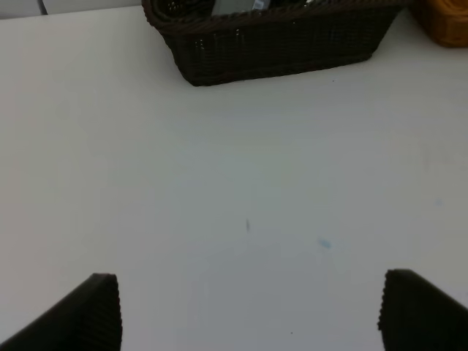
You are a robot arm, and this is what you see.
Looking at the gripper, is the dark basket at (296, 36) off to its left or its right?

right

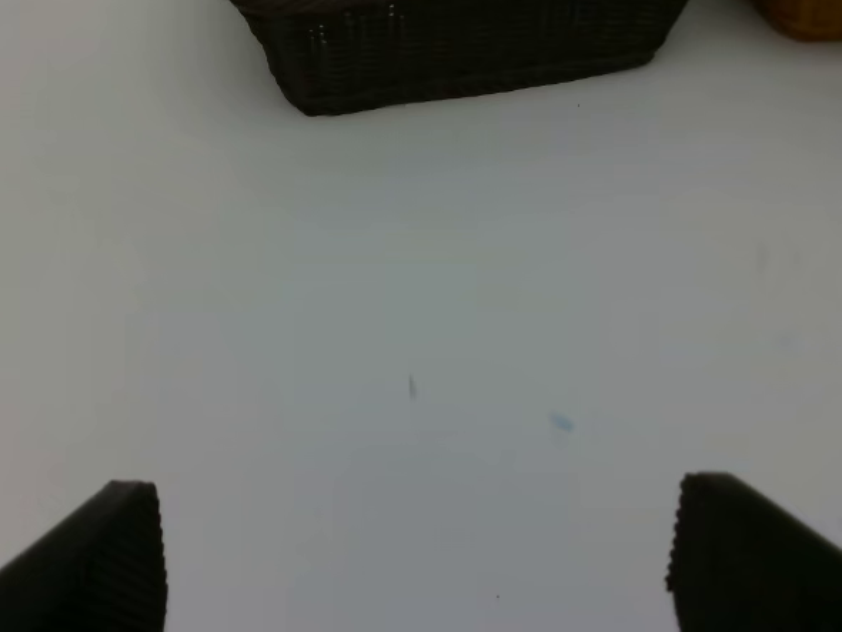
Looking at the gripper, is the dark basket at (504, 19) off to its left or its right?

right

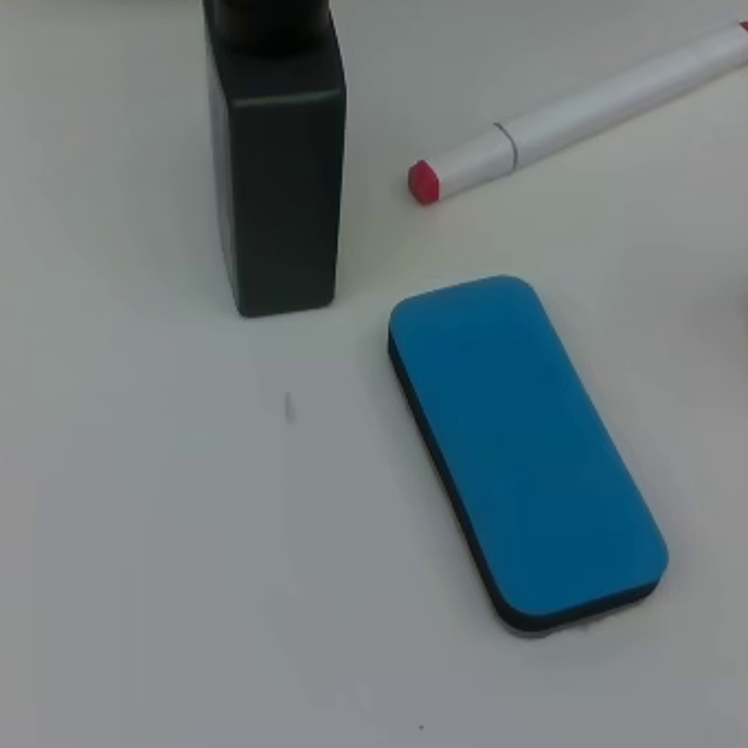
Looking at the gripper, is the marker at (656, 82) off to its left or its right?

right

